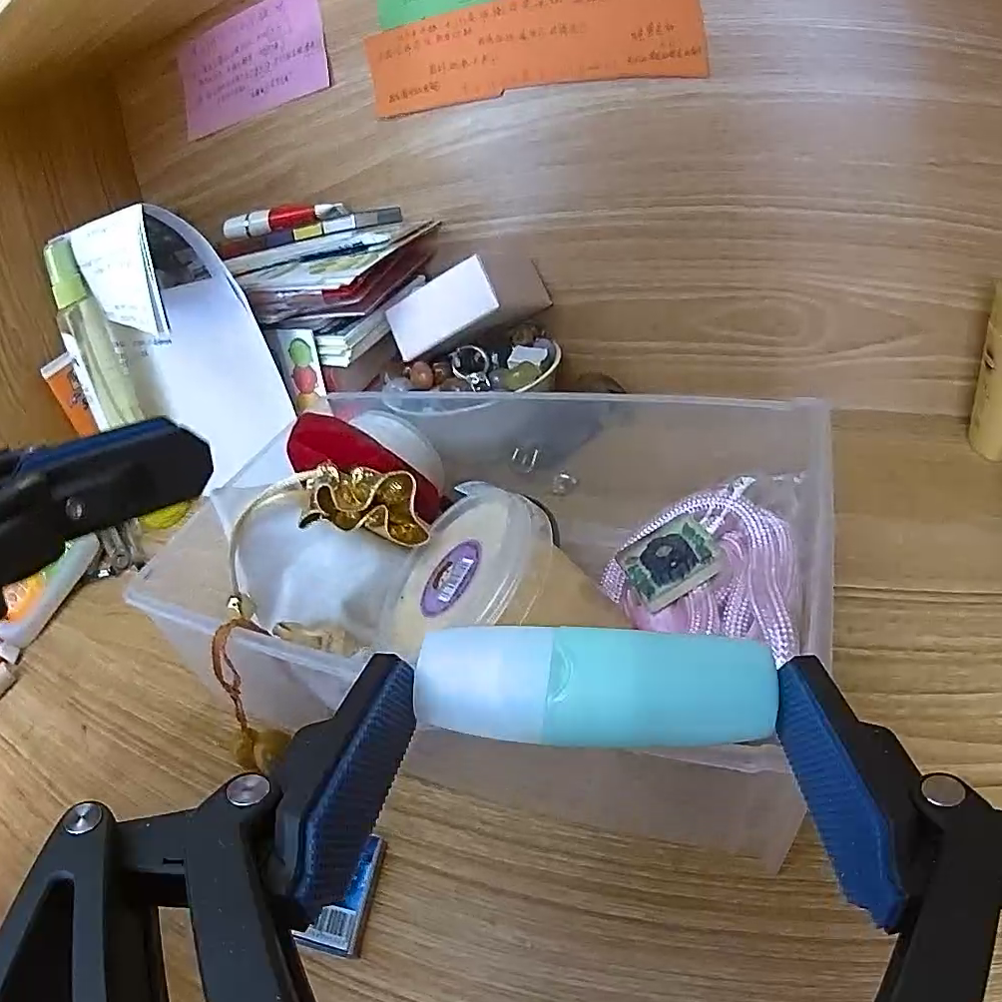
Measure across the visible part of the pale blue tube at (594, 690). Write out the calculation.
True span ≈ 2.3 cm
Opposite edges: (592, 747), (597, 628)
Apparent span = √((597 − 592)² + (747 − 628)²) = 119 px
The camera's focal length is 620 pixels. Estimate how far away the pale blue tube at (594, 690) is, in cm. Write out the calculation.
Depth = focal length × true span / apparent span = 620 × 2.3 / 119 = 12.0 cm
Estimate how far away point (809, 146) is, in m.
0.282
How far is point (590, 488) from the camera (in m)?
0.298
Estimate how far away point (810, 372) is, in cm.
36.4
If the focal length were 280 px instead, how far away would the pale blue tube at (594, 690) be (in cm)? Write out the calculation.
Depth = focal length × true span / apparent span = 280 × 2.3 / 119 = 5.4 cm
